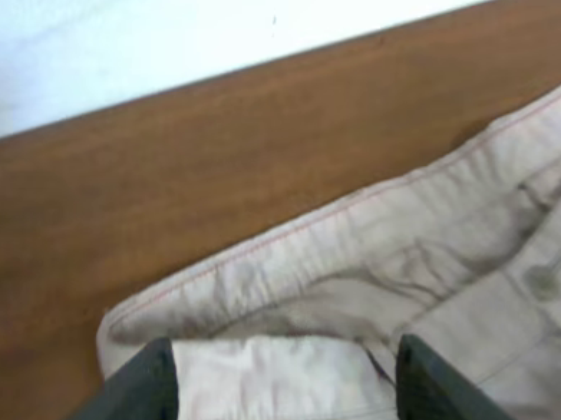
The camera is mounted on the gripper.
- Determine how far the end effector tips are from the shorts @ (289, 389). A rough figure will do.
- roughly 0.16m
